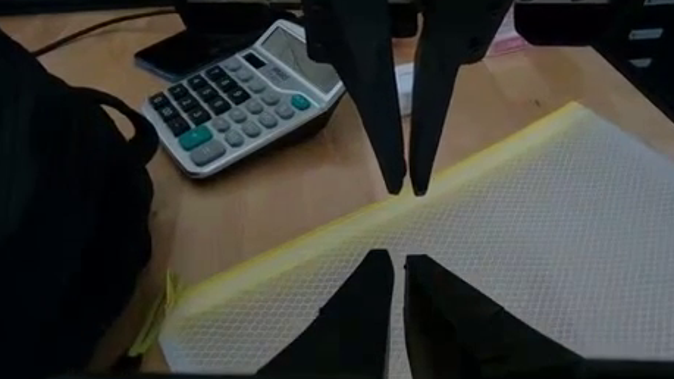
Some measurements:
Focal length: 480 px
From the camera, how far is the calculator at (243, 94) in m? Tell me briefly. The depth is 0.367 m.
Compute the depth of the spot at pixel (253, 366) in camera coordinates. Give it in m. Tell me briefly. The camera is 0.231 m from the spot at pixel (253, 366).
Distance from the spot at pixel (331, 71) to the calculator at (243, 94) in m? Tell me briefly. Looks like 0.070 m.
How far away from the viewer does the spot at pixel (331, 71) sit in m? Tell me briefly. Maybe 0.361 m.
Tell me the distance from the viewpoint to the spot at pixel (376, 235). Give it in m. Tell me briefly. Maybe 0.292 m.
